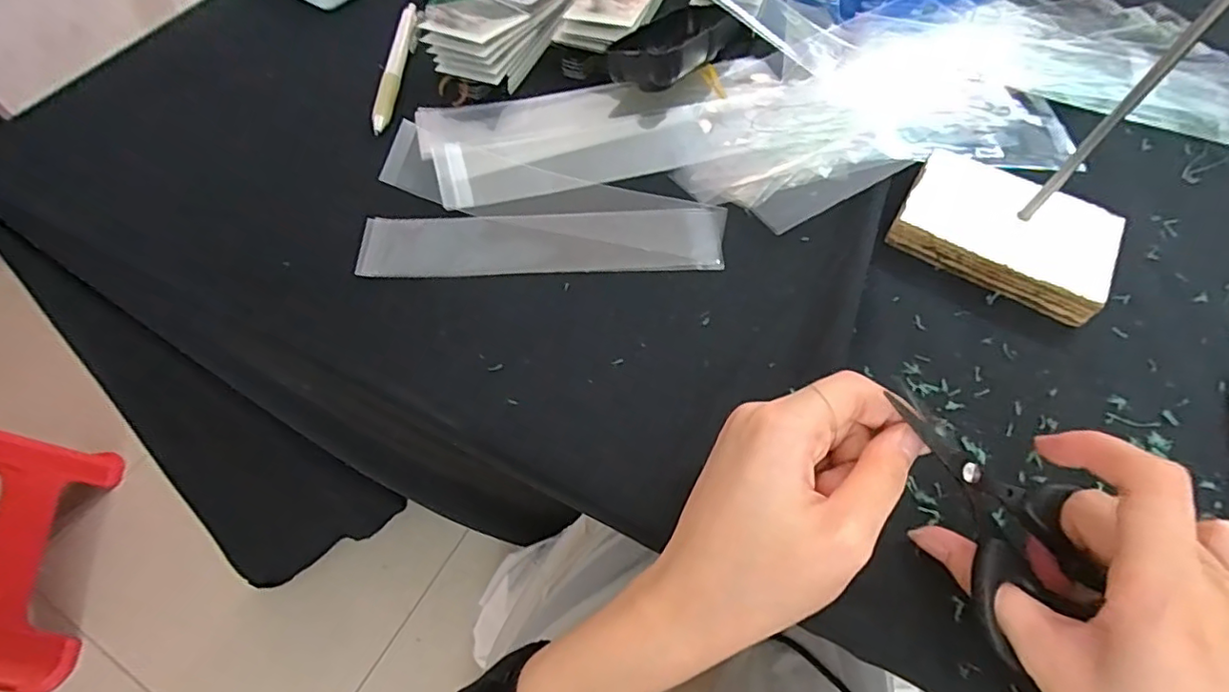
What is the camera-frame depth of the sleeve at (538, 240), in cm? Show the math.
Edges: (359, 249), (721, 240)
Real size across the view: about 19.9 cm
Apparent size = sqrt((721 - 359)^2 + (249 - 240)^2) = 362 px
Focal length: about 580 px
Depth = focal length * real size / apparent size = 580 * 19.9 / 362 = 31.9 cm
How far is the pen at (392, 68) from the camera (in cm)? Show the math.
Edges: (416, 5), (374, 134)
Real size across the view: about 9.2 cm
Apparent size = sqrt((416 - 374)^2 + (134 - 5)^2) = 136 px
Depth = focal length * real size / apparent size = 580 * 9.2 / 136 = 39.2 cm
